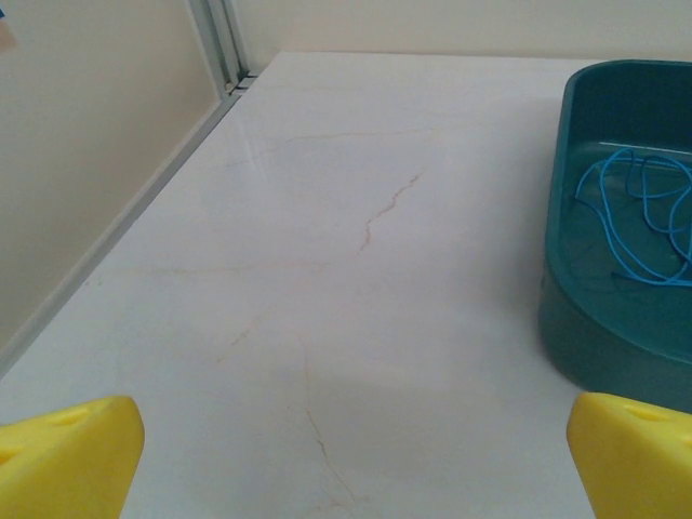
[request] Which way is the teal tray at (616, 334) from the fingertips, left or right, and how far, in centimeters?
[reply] right: 10 centimeters
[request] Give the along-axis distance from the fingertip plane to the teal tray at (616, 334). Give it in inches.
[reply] 2 inches
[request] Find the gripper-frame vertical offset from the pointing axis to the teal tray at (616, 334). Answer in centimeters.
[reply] down: 2 centimeters
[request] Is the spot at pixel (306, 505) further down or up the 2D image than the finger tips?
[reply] down
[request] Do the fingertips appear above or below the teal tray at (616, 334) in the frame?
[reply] below
